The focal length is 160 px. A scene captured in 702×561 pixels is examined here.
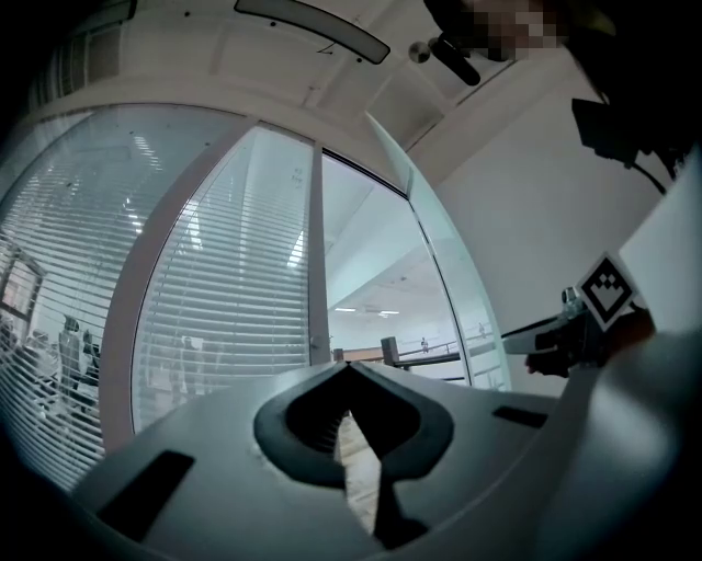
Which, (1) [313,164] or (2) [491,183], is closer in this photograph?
(1) [313,164]

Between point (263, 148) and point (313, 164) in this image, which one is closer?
point (263, 148)

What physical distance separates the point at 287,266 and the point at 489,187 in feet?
5.268

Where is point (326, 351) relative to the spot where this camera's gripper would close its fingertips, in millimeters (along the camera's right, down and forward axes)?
(-69, 124, 278)

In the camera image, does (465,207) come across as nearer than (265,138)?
No

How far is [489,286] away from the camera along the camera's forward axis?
98.0cm

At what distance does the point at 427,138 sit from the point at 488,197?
1.515m

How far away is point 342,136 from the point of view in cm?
117.6

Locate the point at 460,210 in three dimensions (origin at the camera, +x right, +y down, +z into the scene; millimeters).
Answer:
(961, -609, 1244)

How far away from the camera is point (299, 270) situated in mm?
463

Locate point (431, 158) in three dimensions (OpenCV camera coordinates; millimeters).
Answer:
(1011, -1531, 1683)

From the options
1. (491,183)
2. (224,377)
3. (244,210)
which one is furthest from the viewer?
(491,183)

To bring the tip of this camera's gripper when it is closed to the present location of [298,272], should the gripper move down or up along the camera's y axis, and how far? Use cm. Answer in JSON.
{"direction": "up", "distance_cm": 7.5}

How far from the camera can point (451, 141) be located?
1445 mm

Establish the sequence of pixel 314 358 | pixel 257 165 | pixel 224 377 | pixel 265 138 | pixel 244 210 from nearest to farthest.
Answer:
pixel 224 377 < pixel 314 358 < pixel 244 210 < pixel 257 165 < pixel 265 138

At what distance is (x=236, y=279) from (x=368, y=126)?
103.94 inches

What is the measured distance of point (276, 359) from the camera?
334mm

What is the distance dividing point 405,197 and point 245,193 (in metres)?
1.226

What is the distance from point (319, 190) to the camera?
0.664 meters

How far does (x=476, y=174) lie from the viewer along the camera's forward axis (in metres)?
1.114

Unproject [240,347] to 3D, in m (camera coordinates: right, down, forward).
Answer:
(-0.237, 0.147, 0.302)

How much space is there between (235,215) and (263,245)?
5.37 inches

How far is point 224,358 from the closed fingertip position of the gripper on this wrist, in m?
0.334

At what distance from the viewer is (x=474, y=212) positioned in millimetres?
1132

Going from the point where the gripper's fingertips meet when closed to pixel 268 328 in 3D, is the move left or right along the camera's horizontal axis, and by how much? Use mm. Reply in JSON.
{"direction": "left", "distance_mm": 201}

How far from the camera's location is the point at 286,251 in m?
0.465

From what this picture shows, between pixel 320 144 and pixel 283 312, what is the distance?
1114 mm
